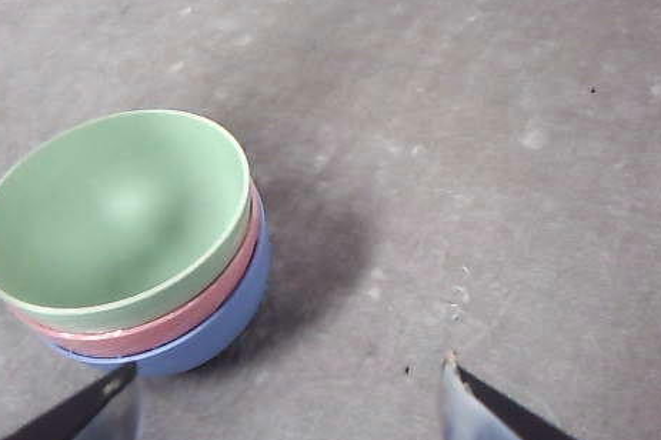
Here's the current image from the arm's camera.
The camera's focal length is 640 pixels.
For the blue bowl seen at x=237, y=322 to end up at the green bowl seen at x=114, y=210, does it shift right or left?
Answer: left
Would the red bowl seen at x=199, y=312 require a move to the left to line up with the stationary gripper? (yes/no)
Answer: no
